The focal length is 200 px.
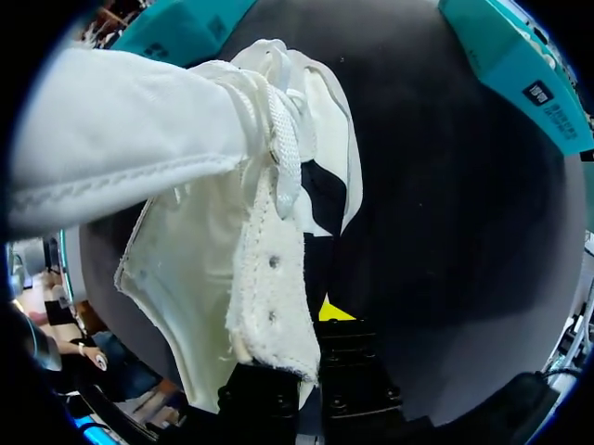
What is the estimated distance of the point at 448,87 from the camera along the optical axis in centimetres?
15.6

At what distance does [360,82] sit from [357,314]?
259 mm

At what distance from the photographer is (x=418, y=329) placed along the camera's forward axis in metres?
0.177

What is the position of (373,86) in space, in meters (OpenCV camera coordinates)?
(0.072, -0.162, 0.172)

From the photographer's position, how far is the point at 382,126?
174mm

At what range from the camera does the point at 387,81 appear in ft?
0.554

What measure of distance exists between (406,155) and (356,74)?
11.5cm

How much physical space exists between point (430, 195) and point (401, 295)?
4.24 inches

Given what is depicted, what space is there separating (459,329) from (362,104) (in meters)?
0.297

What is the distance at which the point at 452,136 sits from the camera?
0.163 m

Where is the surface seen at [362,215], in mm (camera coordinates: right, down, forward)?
(50, -12, 182)

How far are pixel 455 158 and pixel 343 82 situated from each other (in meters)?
0.153

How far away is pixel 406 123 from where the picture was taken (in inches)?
6.69

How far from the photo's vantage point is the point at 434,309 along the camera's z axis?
0.572 ft

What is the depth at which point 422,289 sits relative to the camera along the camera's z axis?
17.6 cm

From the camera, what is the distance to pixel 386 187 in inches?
6.98

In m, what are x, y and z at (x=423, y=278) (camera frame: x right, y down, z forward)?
(0.119, 0.053, 0.175)

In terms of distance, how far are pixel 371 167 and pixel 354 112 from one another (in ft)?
0.210
